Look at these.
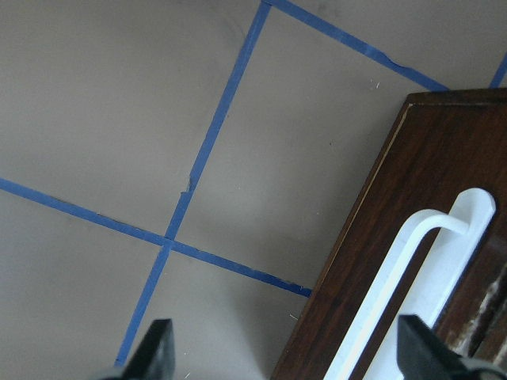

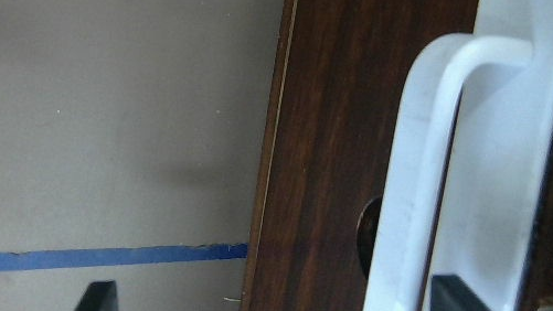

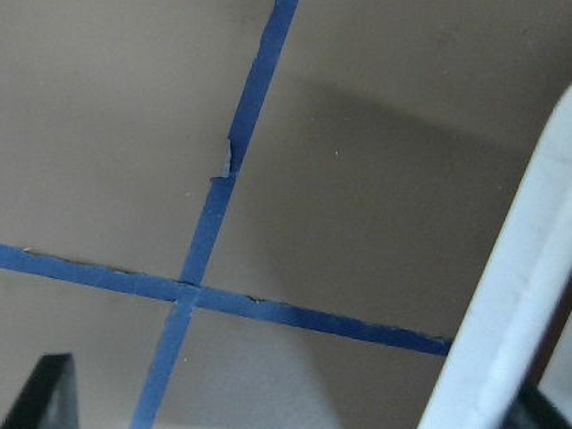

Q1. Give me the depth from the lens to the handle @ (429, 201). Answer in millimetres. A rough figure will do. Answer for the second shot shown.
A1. Somewhere near 129 mm.

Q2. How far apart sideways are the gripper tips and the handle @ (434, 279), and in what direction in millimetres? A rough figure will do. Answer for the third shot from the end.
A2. Approximately 94 mm right.

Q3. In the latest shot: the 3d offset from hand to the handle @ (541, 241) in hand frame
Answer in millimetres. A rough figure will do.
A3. 70 mm right, 31 mm up and 2 mm forward from the fingertips.

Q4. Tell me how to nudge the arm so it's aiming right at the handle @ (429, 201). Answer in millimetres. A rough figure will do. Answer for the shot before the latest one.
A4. Needs 38 mm right and 36 mm up to point at the handle @ (429, 201).

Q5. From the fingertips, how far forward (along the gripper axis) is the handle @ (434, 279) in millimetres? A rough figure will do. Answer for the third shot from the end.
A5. That'd be 56 mm.

